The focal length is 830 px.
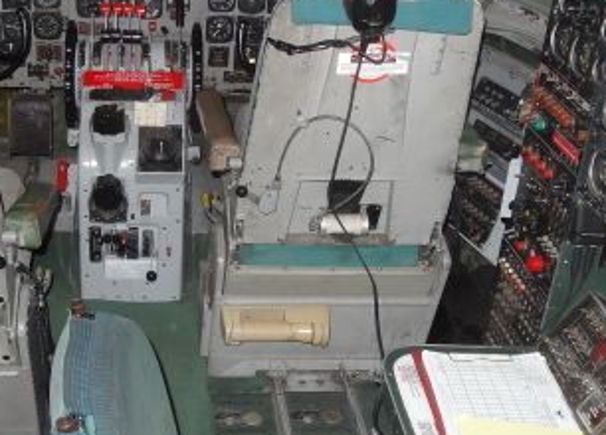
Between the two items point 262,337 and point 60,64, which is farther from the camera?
point 60,64

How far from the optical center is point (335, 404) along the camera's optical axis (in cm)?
353

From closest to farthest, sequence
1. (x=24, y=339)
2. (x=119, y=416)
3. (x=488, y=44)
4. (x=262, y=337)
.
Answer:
(x=119, y=416) → (x=24, y=339) → (x=262, y=337) → (x=488, y=44)

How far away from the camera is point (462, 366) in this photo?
2.46 meters

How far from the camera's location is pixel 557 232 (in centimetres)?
305

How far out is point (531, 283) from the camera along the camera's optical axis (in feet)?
10.5

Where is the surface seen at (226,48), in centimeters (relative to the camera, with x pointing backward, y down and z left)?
(-553, -115, 52)

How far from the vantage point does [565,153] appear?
9.96 feet

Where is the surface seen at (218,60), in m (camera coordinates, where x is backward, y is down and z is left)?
(-5.58, -1.08, 0.58)

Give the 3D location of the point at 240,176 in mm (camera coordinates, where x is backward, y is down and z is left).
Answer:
(-3171, -157, 243)

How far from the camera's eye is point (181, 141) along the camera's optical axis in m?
3.77

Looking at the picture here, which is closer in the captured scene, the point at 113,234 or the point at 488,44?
the point at 113,234

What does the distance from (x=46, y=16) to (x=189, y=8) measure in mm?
937

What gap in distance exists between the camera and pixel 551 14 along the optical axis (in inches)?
123

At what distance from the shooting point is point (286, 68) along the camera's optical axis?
9.44ft

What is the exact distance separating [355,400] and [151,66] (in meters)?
1.82

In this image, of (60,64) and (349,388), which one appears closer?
(349,388)

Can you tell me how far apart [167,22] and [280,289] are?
255 centimetres

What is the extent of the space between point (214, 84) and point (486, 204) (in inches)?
100.0

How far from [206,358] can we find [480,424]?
172 centimetres

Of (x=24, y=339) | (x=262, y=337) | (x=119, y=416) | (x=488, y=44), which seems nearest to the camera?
(x=119, y=416)

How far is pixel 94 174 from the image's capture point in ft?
12.0

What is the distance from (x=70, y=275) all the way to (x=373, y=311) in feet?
5.37
